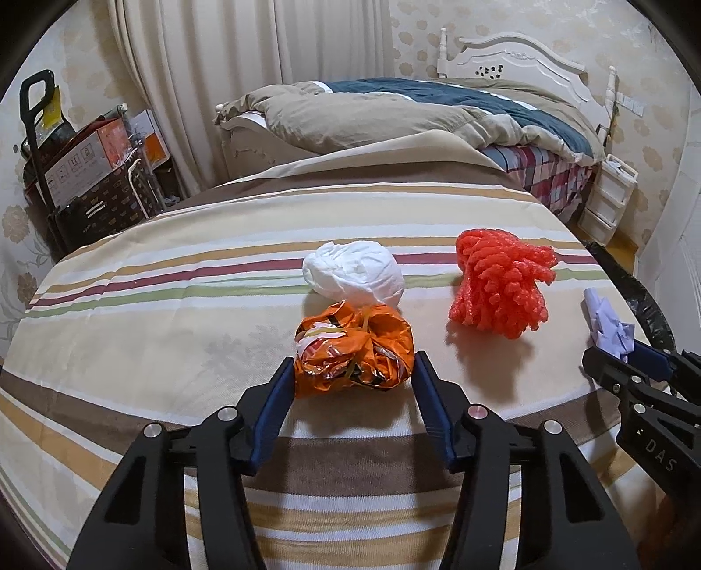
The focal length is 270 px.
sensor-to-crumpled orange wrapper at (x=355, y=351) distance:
10.0 centimeters.
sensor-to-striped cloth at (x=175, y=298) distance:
17.4 centimeters.
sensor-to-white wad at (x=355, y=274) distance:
13.4 centimeters.
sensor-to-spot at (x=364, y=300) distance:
13.4 centimeters.
